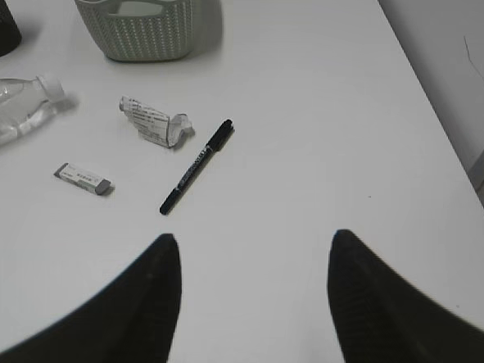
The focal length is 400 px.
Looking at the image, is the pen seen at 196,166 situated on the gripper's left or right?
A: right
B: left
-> B
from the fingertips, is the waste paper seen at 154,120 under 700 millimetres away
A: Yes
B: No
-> A
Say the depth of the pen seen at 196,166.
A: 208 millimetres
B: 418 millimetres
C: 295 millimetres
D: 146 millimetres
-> B
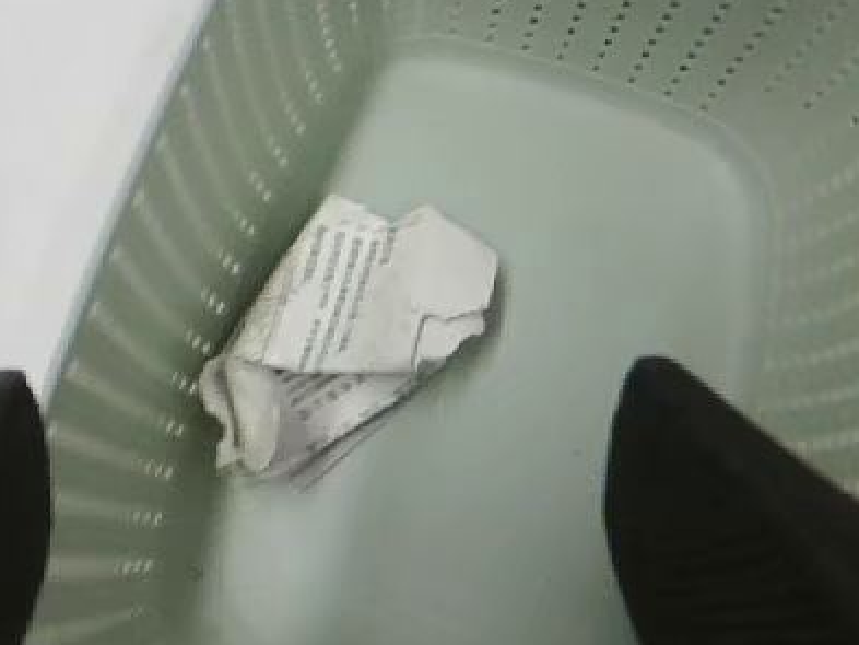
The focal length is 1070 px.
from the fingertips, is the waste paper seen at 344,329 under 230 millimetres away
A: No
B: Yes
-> B
